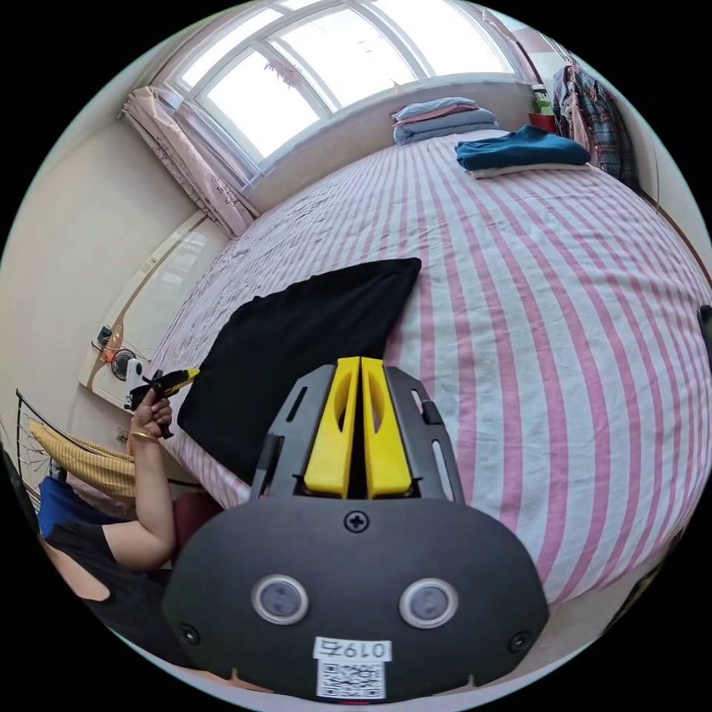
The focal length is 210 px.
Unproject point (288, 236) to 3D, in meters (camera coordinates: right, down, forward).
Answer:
(-0.398, -0.706, 0.996)

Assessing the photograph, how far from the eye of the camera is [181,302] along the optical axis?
195.0 cm

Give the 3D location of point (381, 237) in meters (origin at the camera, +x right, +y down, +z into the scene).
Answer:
(0.058, -0.338, 0.502)

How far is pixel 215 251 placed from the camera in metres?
2.293

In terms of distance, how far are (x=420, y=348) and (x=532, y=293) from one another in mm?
189

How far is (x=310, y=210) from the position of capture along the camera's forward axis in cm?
107.4

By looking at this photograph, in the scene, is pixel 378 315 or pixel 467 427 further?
pixel 378 315

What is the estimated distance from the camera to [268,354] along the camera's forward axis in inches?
18.13

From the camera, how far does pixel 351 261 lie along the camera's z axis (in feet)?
1.660

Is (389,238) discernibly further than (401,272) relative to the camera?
Yes

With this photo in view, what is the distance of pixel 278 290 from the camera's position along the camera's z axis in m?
0.657

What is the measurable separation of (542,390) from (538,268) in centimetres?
19.6

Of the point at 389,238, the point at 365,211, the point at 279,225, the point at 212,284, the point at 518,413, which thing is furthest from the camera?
the point at 212,284

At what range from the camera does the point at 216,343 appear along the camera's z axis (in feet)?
2.235

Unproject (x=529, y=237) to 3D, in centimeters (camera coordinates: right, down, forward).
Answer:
(30.9, -23.0, 26.5)

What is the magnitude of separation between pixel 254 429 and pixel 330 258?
50.9cm

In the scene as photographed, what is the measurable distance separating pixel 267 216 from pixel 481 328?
2.727 metres

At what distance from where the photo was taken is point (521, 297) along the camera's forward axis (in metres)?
0.238

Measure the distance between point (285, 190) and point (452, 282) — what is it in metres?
2.918

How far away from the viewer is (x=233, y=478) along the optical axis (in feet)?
1.056

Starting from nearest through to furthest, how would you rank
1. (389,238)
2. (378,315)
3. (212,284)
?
1. (378,315)
2. (389,238)
3. (212,284)

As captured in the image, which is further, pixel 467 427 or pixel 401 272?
pixel 401 272

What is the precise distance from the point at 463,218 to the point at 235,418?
68.8 cm
